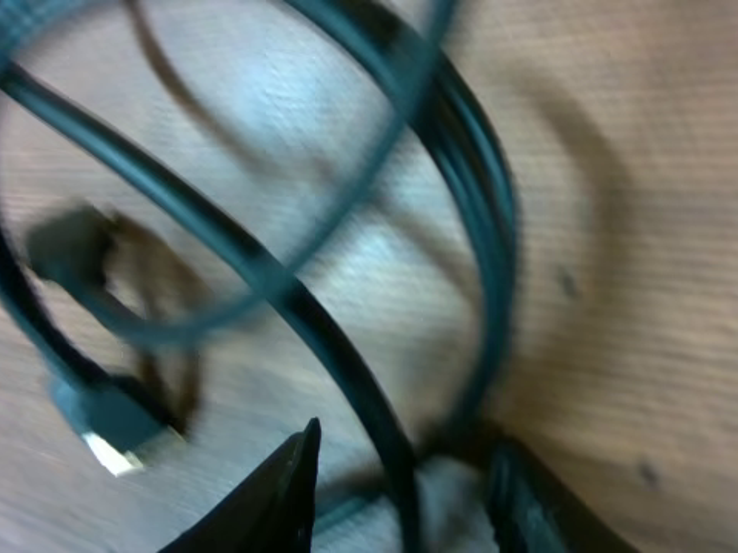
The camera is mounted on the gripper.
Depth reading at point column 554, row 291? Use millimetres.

Around 93 mm.

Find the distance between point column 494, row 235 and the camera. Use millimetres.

Somewhere near 93 mm.

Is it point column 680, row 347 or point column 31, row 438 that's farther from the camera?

Point column 31, row 438, I'd say.

